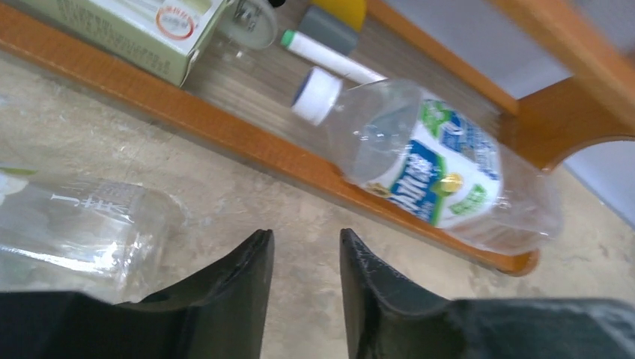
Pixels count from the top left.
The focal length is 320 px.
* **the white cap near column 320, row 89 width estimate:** 2.1cm.
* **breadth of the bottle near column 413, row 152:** 6.9cm.
